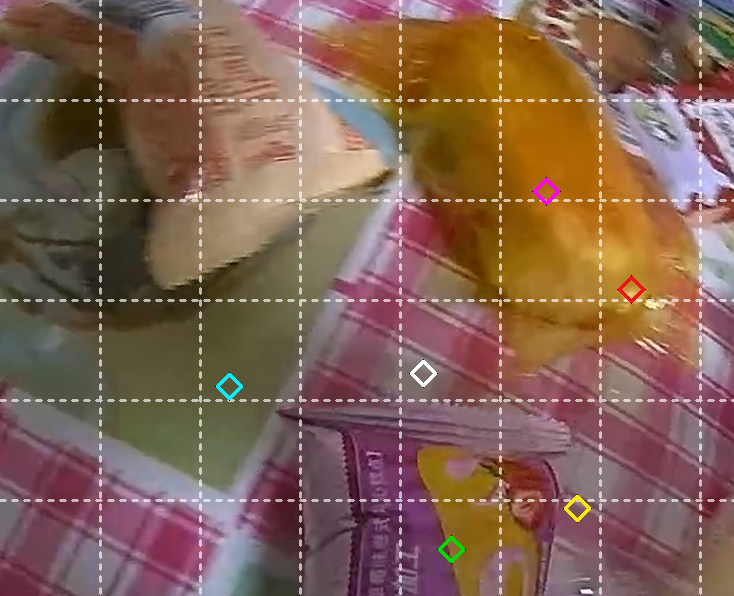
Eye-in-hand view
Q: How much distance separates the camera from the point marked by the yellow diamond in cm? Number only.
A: 15.2
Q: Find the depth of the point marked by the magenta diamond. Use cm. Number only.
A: 14.1
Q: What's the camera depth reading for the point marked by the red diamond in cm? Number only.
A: 14.8
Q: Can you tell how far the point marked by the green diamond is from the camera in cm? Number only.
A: 10.7
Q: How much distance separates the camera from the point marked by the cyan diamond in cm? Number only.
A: 14.6
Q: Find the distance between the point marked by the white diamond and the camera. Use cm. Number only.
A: 15.8
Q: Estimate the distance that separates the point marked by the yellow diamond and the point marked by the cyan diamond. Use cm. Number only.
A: 8.9
